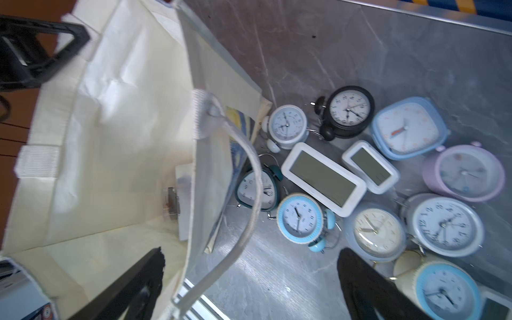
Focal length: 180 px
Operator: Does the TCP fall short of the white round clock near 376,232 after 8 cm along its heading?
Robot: Yes
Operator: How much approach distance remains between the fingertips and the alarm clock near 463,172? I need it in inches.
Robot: 7 in
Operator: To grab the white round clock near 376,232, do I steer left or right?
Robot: Right
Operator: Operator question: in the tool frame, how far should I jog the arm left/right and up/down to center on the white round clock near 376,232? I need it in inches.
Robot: 8 in to the right, 6 in down
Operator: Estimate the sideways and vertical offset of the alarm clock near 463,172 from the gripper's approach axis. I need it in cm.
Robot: 34 cm to the right, 6 cm down
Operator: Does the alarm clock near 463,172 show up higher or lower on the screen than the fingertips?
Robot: Higher
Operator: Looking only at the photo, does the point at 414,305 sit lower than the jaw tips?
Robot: Yes
